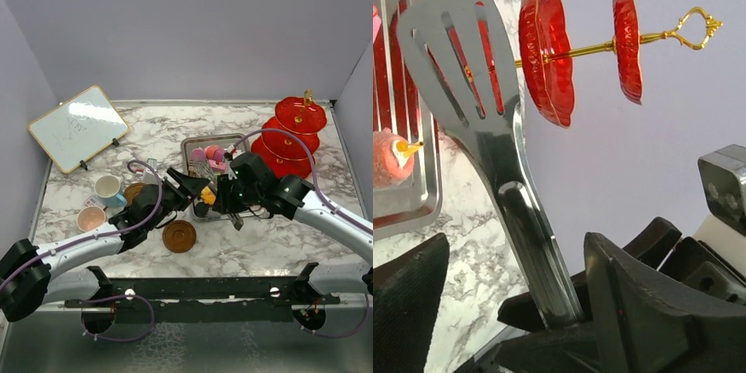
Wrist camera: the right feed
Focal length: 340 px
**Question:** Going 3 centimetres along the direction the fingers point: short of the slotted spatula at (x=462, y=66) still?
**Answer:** Yes

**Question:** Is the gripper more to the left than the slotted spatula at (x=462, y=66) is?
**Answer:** No

